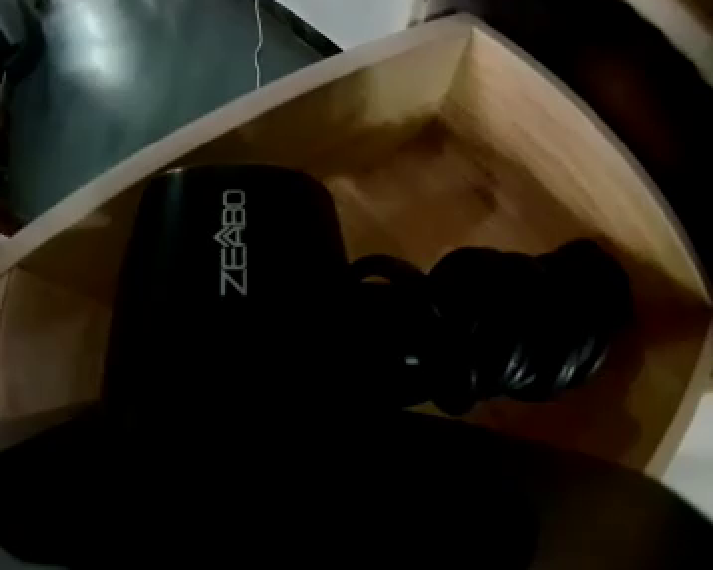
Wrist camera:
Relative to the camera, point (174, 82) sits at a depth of 912 millimeters.
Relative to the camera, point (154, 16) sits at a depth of 1041 millimeters.
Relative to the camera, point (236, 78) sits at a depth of 964 millimeters.
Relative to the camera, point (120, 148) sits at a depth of 782 millimeters.
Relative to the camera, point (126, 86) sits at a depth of 865 millimeters.
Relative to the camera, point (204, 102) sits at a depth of 907 millimeters.
